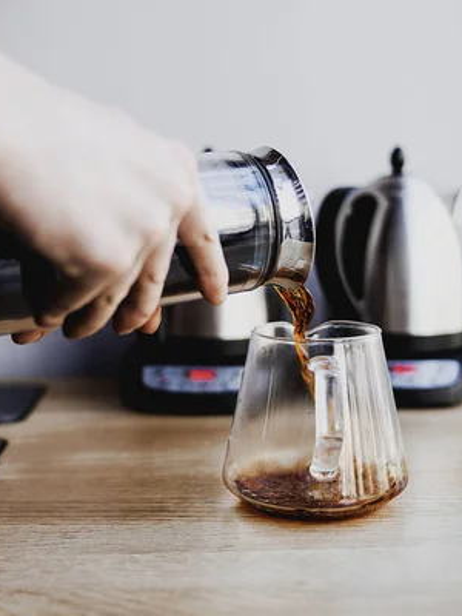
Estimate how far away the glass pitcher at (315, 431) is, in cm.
67.1
